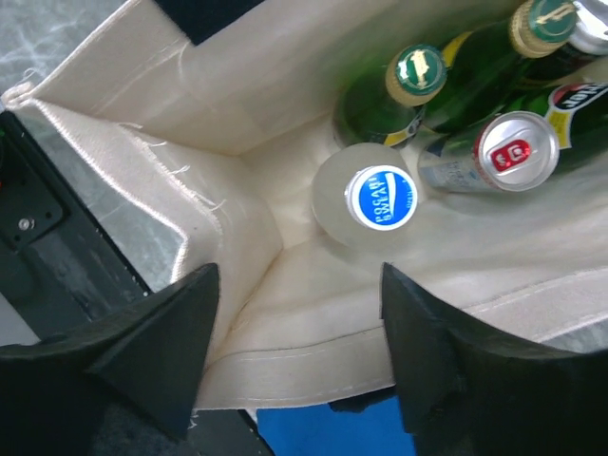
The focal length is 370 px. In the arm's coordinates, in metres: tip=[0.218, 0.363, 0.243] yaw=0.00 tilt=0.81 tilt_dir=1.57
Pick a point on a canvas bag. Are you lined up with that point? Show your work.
Canvas bag: at (153, 130)
Where the gripper would land if it went straight down: (309, 228)
Error right in the picture ~ -0.064 m
Error up in the picture ~ 0.060 m
Picture right, in the arm's axes = (cos(yaw), sin(yaw)) = (cos(0.00), sin(0.00)) = (1.000, 0.000)
Picture up, in the arm's axes = (-sin(yaw), cos(yaw)) = (0.000, 1.000)
Move = error right * picture right + error up * picture up = -0.064 * (1.000, 0.000) + 0.060 * (0.000, 1.000) = (-0.064, 0.060) m
New position = tip + move = (0.218, 0.363) + (-0.064, 0.060) = (0.154, 0.423) m
Length of the move = sqrt((-0.064)**2 + 0.060**2) = 0.088 m
Lined up (within 0.02 m)? 0.088 >= 0.02, so no
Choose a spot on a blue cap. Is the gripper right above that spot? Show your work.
Blue cap: at (381, 195)
Where the gripper would land if it went straight down: (309, 228)
Error right in the picture ~ 0.036 m
Error up in the picture ~ 0.031 m
Picture right, in the arm's axes = (cos(yaw), sin(yaw)) = (cos(0.00), sin(0.00)) = (1.000, 0.000)
Picture up, in the arm's axes = (-sin(yaw), cos(yaw)) = (0.000, 1.000)
Move = error right * picture right + error up * picture up = 0.036 * (1.000, 0.000) + 0.031 * (0.000, 1.000) = (0.036, 0.031) m
New position = tip + move = (0.218, 0.363) + (0.036, 0.031) = (0.254, 0.394) m
Length of the move = sqrt(0.036**2 + 0.031**2) = 0.048 m
Lined up (within 0.02 m)? 0.048 >= 0.02, so no
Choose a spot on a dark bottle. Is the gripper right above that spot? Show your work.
Dark bottle: at (488, 59)
Where the gripper would land if it went straight down: (309, 228)
Error right in the picture ~ 0.113 m
Error up in the picture ~ 0.115 m
Picture right, in the arm's axes = (cos(yaw), sin(yaw)) = (cos(0.00), sin(0.00)) = (1.000, 0.000)
Picture up, in the arm's axes = (-sin(yaw), cos(yaw)) = (0.000, 1.000)
Move = error right * picture right + error up * picture up = 0.113 * (1.000, 0.000) + 0.115 * (0.000, 1.000) = (0.113, 0.115) m
New position = tip + move = (0.218, 0.363) + (0.113, 0.115) = (0.331, 0.478) m
Length of the move = sqrt(0.113**2 + 0.115**2) = 0.161 m
Lined up (within 0.02 m)? 0.161 >= 0.02, so no
